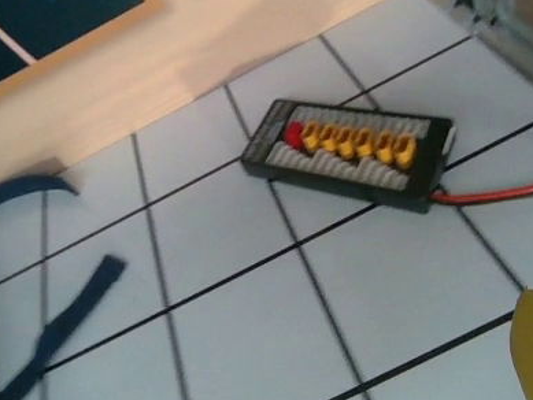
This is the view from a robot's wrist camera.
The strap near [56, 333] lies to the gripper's left.
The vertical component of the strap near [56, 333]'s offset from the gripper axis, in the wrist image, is 23.8 centimeters down.
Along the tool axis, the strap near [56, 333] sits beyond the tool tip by 21.3 centimeters.
